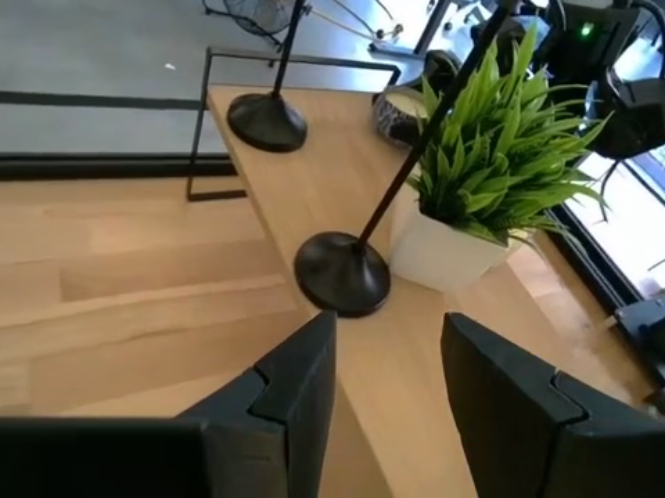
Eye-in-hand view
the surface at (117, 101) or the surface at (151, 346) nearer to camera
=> the surface at (151, 346)
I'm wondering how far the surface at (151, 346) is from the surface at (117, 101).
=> around 1730 millimetres
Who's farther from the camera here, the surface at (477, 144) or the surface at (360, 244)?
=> the surface at (360, 244)
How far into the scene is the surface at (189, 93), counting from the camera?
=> around 1996 millimetres
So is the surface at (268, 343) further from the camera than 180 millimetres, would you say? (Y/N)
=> Y
